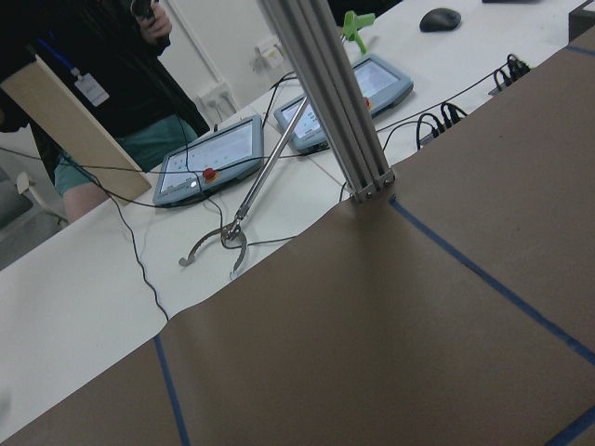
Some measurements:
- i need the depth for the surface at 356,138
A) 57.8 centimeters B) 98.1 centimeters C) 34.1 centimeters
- A
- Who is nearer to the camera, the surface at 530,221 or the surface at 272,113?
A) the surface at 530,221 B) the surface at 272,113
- A
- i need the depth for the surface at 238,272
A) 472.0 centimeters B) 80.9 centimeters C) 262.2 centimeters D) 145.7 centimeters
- B
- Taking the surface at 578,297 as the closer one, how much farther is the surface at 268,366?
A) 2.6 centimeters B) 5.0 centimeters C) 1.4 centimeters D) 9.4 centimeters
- D
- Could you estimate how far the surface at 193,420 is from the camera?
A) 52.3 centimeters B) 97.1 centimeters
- A
